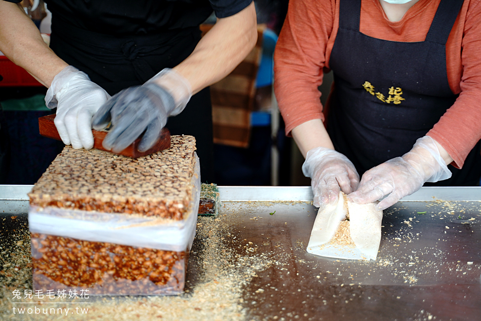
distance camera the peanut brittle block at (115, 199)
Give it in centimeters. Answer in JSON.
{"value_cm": 89}
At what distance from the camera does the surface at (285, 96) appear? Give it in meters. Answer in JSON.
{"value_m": 1.36}
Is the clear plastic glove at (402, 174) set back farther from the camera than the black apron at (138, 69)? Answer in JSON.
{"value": false}
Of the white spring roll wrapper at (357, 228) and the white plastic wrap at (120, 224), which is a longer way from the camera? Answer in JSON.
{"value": "white spring roll wrapper"}
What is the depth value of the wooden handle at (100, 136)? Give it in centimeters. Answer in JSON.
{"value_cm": 104}
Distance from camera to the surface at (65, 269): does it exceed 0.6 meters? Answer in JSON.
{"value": true}
